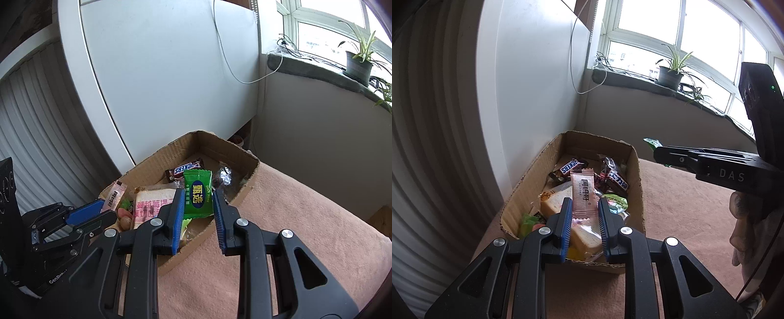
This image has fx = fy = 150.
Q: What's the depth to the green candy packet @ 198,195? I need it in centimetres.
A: From where the picture was taken, the green candy packet @ 198,195 is about 12.0 cm away.
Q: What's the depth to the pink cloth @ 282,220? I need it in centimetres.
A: From where the picture was taken, the pink cloth @ 282,220 is about 21.5 cm away.
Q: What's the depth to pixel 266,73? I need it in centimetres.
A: From where the picture was taken, pixel 266,73 is about 54.7 cm away.
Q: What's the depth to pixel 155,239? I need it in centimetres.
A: From where the picture was taken, pixel 155,239 is about 6.6 cm away.
